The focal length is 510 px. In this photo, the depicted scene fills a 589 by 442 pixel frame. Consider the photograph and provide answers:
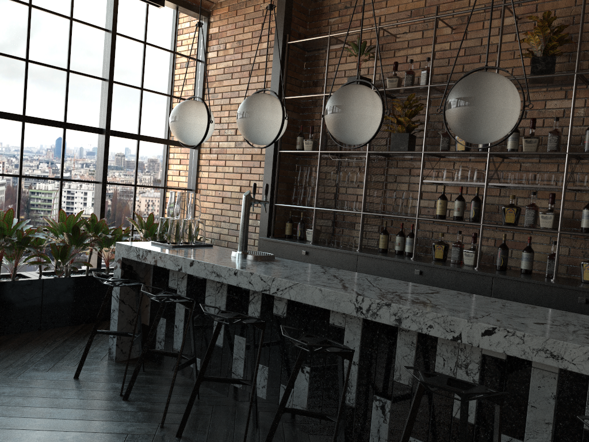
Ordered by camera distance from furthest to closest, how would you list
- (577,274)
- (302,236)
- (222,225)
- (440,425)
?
(222,225) → (302,236) → (577,274) → (440,425)

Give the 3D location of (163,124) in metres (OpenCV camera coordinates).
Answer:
(-1.53, -1.12, 5.92)

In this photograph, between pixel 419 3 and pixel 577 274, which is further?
pixel 419 3

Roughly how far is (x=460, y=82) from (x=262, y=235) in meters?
3.45

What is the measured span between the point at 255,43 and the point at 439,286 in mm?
3355

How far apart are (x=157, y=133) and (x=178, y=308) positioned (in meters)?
2.83

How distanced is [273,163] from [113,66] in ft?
6.36

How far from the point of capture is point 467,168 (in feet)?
14.0

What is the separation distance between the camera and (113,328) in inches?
152

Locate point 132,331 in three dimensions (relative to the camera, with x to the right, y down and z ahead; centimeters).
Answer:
(-125, 85, 394)

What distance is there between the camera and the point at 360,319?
270 centimetres

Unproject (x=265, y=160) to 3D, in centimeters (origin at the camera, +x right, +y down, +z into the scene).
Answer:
(-32, -65, 553)

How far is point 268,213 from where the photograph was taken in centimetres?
549

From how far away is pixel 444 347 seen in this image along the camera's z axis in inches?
94.2

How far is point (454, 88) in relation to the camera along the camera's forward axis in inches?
95.0

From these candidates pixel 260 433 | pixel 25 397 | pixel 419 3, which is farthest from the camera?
pixel 419 3

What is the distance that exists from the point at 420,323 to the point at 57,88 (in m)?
4.32

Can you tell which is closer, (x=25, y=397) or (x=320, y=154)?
(x=25, y=397)

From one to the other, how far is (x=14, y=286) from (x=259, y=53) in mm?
3383

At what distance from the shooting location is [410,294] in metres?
2.61

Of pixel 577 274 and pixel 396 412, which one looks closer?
pixel 396 412

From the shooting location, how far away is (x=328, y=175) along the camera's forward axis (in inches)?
208

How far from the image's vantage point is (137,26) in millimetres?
5563
